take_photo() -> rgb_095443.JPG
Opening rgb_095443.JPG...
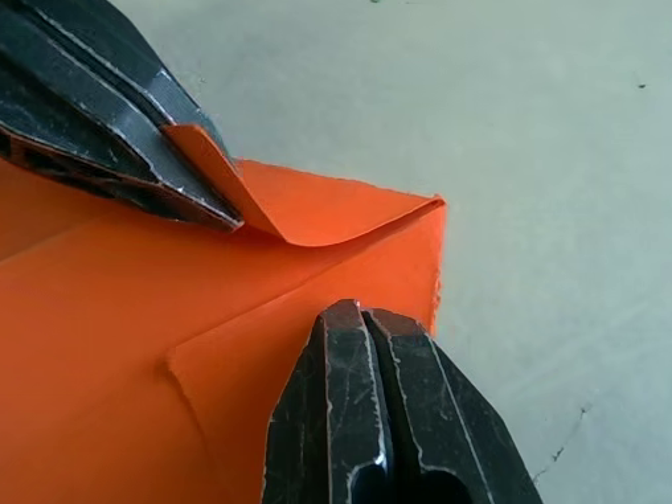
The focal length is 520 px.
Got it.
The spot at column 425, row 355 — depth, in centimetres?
7 cm, roughly.
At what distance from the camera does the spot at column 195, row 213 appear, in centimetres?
Its depth is about 10 cm.
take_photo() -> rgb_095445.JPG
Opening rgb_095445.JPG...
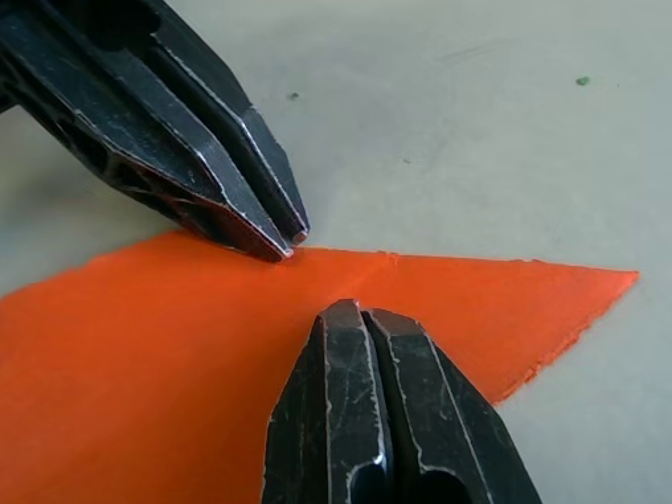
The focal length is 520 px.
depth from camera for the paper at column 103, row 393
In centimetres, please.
10 cm or so.
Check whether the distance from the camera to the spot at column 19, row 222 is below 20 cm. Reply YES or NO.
YES.
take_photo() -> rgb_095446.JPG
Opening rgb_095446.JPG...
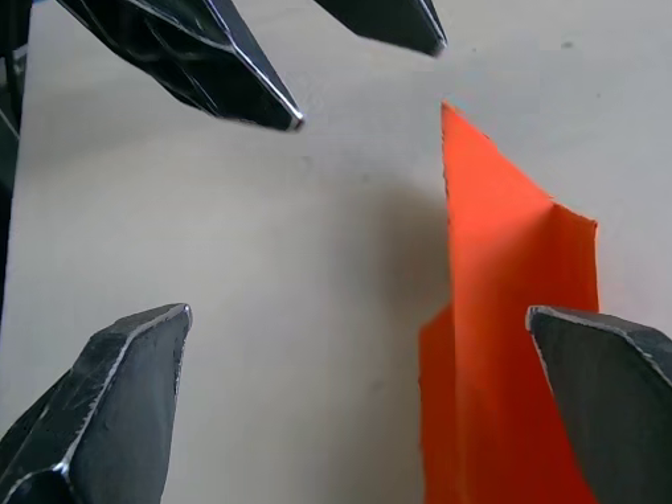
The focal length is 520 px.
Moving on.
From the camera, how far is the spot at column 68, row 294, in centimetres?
Estimated at 19 cm.
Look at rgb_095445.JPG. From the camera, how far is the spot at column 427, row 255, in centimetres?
Roughly 12 cm from the viewpoint.
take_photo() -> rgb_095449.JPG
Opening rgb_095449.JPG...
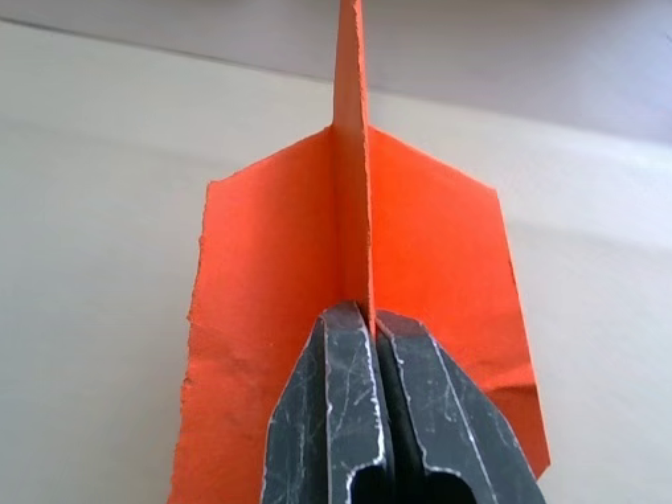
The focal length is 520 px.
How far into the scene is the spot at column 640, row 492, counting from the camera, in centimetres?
That's 15 cm.
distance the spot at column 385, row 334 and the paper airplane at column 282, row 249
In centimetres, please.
Looks like 6 cm.
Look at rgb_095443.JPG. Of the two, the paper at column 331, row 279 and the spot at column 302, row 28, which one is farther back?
The spot at column 302, row 28.
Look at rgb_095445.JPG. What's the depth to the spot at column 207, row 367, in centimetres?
10 cm.
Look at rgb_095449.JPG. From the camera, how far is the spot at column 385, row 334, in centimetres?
The depth is 8 cm.
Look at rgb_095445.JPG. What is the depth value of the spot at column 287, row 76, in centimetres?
Somewhere near 16 cm.
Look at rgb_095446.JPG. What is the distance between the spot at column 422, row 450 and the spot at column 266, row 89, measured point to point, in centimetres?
Approximately 10 cm.
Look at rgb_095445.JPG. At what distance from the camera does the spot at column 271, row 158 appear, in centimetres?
11 cm.
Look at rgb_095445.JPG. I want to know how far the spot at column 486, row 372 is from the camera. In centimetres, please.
The spot at column 486, row 372 sits about 10 cm away.
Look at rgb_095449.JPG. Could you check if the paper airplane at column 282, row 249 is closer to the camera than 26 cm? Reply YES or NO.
YES.
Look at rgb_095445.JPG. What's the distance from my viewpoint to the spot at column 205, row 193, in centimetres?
Its depth is about 10 cm.
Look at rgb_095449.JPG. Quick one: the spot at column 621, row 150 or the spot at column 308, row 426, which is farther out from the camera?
That's the spot at column 621, row 150.
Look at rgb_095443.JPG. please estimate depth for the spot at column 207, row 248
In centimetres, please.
I'd say 11 cm.
